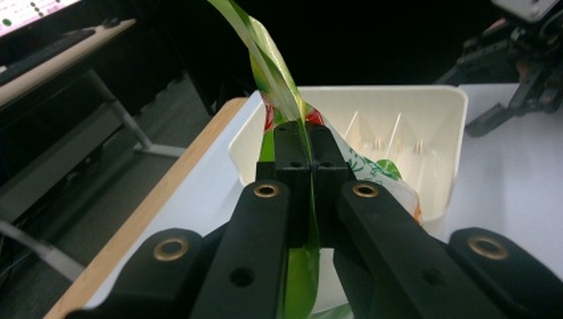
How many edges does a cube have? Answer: A cube has twelve edges.
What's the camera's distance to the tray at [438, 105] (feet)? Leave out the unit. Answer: 1
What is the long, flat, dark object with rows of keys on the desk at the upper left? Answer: It is a computer keyboard.
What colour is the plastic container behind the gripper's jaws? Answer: The container is cream or off-white.
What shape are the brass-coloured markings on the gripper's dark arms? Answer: They are round rings.
